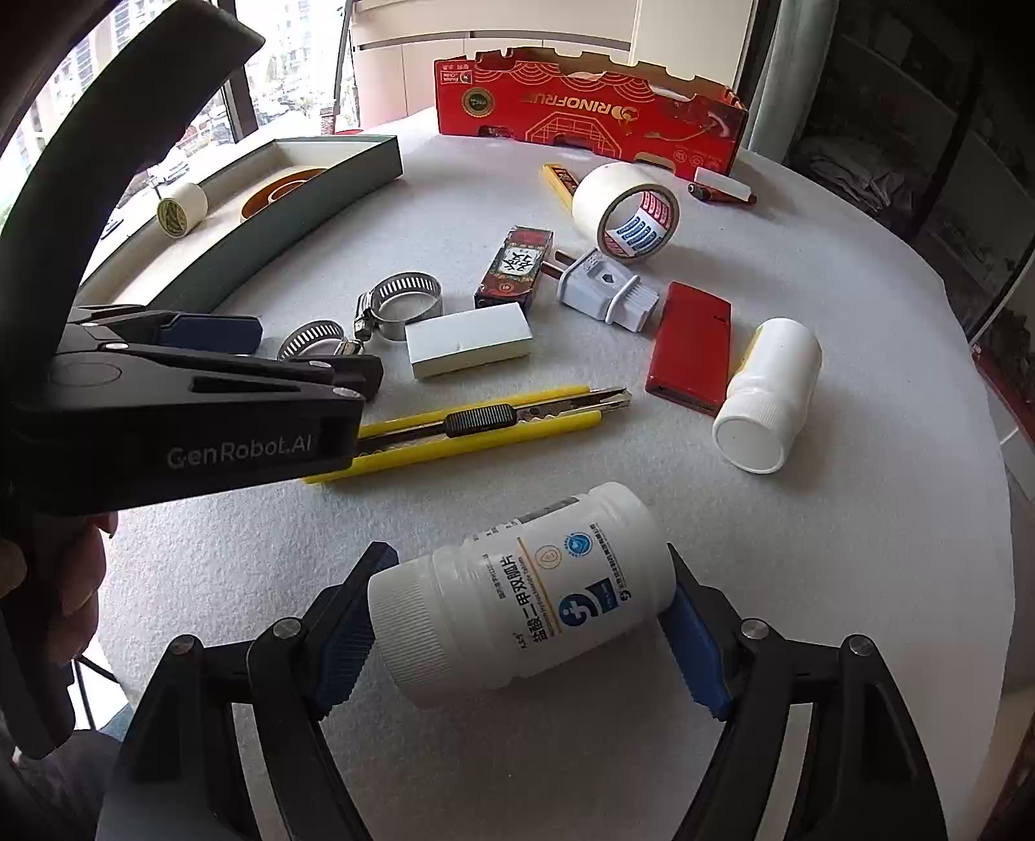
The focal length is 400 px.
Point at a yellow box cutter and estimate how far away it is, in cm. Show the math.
Pixel: (429, 436)
Edges: (460, 407), (469, 451)
Size in pixels = √((469 - 460)² + (451 - 407)²) = 45 px
Actual size ≈ 1.6 cm
Distance = focal length · actual size / size in pixels = 400 · 1.6 / 45 = 14.2 cm
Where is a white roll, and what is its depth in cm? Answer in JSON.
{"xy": [641, 229], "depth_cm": 20.1}
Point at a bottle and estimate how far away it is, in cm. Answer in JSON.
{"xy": [533, 591], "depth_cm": 7.9}
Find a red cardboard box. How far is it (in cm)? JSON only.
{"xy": [562, 115], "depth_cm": 26.7}
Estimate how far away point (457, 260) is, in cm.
19.5
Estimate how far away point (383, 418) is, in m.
0.146
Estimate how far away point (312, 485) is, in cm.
13.0
